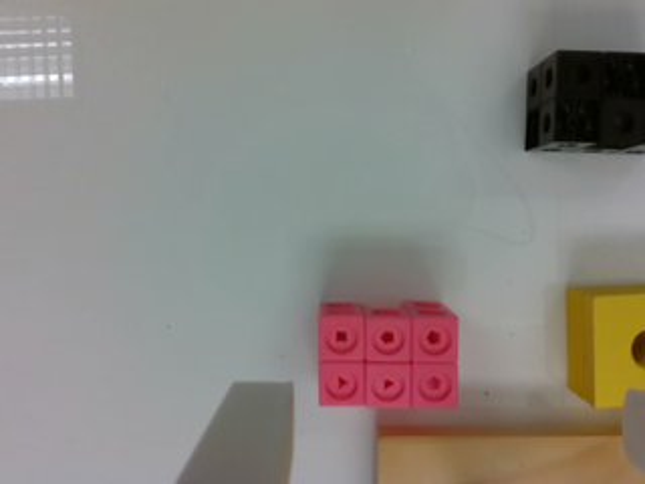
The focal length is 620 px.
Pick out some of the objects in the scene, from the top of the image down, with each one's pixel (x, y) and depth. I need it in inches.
- black cube block: [565, 73], 10.2 in
- black cube block: [623, 73], 10.2 in
- black cube block: [535, 83], 11.3 in
- black cube block: [533, 122], 11.2 in
- black cube block: [565, 124], 10.2 in
- black cube block: [621, 128], 10.3 in
- yellow block: [605, 323], 10.6 in
- pink cube block: [341, 325], 10.3 in
- pink cube block: [434, 327], 10.3 in
- pink cube block: [388, 331], 10.4 in
- pink cube block: [434, 384], 10.4 in
- pink cube block: [388, 384], 10.4 in
- pink cube block: [339, 384], 10.4 in
- wooden block: [402, 458], 11.3 in

